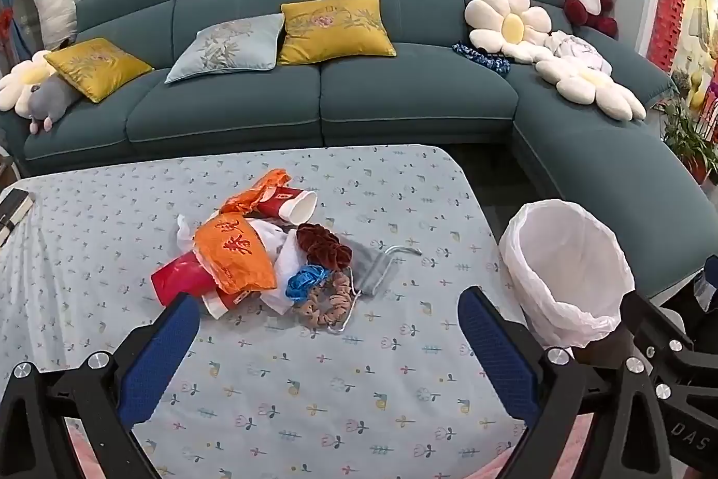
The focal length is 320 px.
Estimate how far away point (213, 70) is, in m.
1.04
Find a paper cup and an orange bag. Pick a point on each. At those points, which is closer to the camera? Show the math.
Paper cup: pixel (294, 206), depth ≈ 45.9 cm
Orange bag: pixel (234, 255), depth ≈ 36.6 cm
Compare the depths: 36.6 < 45.9
Closer to the camera: orange bag
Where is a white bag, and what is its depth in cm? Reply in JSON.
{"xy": [568, 267], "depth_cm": 48.7}
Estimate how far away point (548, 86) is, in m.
0.92
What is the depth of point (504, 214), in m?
1.06
